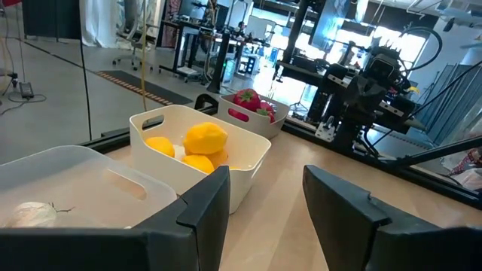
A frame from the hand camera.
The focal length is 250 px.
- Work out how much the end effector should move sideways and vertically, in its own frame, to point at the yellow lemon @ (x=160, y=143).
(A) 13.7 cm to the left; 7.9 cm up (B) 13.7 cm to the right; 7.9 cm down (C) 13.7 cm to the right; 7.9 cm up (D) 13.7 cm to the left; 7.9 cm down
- (D) 13.7 cm to the left; 7.9 cm down
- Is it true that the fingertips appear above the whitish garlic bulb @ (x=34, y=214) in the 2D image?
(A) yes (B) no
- (A) yes
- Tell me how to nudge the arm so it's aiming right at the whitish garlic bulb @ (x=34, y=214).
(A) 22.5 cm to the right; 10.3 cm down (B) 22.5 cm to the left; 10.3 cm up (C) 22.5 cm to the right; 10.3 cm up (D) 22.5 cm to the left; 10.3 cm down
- (D) 22.5 cm to the left; 10.3 cm down
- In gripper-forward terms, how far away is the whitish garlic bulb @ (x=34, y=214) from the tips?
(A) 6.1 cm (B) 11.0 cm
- (B) 11.0 cm
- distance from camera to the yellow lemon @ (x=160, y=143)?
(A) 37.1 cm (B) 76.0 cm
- (A) 37.1 cm
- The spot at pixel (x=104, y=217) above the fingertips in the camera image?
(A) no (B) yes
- (A) no
